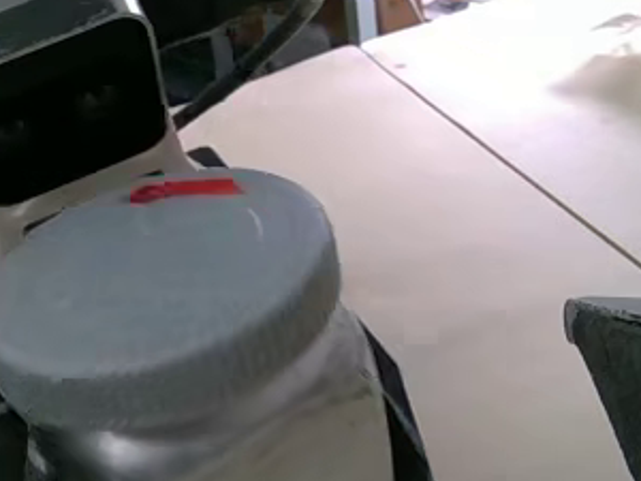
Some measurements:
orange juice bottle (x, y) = orange juice bottle not visible
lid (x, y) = (159, 296)
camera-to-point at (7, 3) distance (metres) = 0.14
